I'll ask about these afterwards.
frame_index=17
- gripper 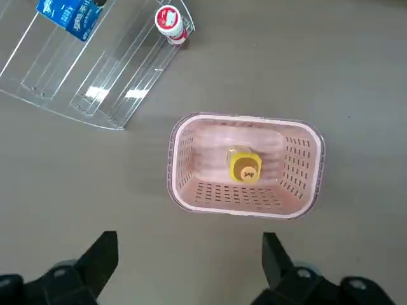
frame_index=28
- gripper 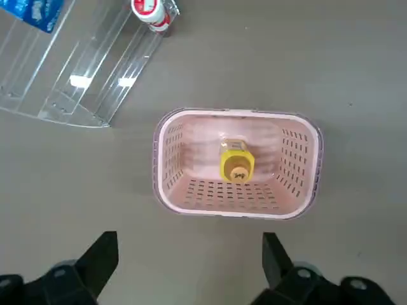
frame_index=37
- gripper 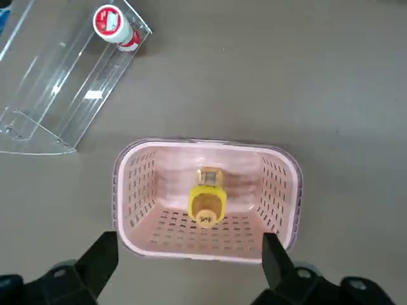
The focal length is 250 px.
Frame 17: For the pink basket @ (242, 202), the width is 199mm.
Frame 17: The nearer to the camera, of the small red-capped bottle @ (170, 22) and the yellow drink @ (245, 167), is the yellow drink.
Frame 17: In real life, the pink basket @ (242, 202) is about 300mm long.
